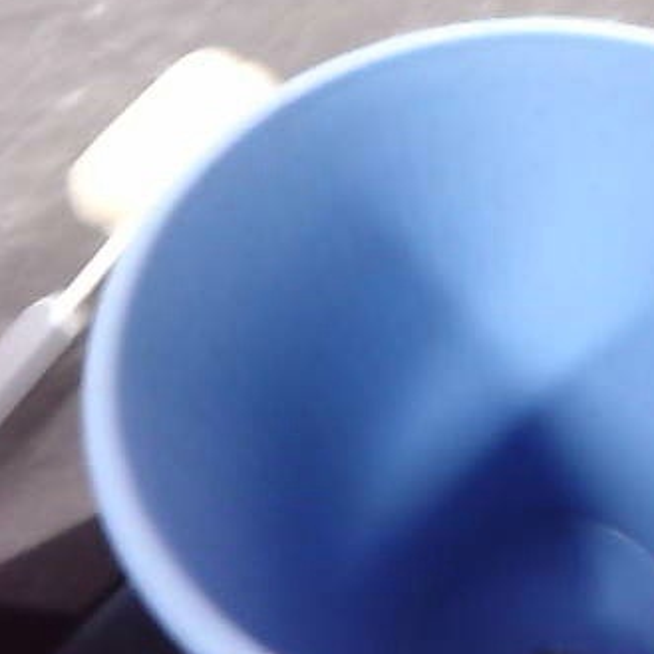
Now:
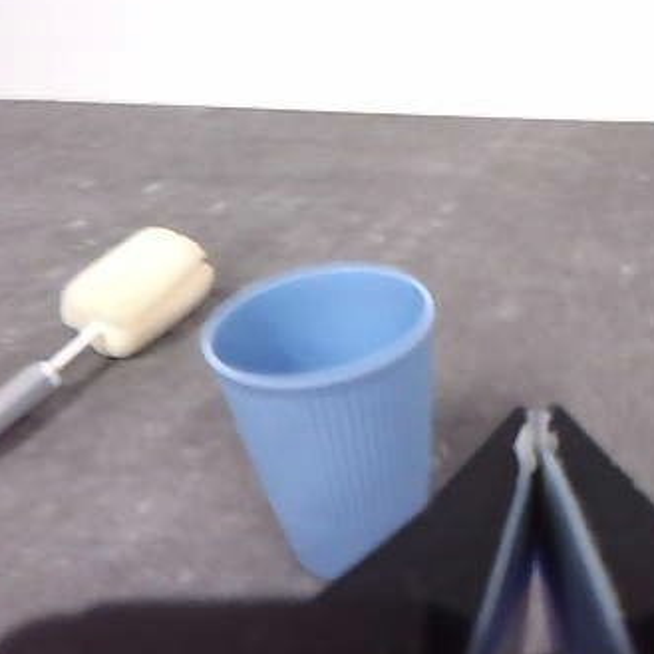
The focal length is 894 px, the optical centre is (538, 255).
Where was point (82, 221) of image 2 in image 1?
[103, 7]
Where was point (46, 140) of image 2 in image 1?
out of view
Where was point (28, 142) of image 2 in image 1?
out of view
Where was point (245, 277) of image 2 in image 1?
hidden
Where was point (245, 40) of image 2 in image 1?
out of view
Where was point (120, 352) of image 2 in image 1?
hidden
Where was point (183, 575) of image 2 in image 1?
out of view
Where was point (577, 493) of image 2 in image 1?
on the gripper
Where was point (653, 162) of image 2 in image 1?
out of view
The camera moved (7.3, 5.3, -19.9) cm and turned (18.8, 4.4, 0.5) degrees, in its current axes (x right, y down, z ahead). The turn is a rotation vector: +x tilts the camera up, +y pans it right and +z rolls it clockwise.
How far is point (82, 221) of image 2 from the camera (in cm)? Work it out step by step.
Match in image 1: (103, 7)
Lens distortion: small
With the camera's turn undone = (103, 7) rotated by (-18.8, -4.4, -0.5) degrees = (31, 307)
Disparity in y = 307 − 221 = 86 px
Pixels from centre = 307 − 255 = 52 px
Depth = (focal length × move down − pixels from centre × move ahead) ÷ disparity = (894 × 5.3 − 52 × (-19.9)) ÷ 86 = (4738.2 − (-1034.8)) ÷ 86 = 5773 ÷ 86 = 67.1 cm
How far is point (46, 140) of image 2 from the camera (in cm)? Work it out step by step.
Match in image 1: out of view, so can't triangulate
Depth by eye ≈ 83.9 cm
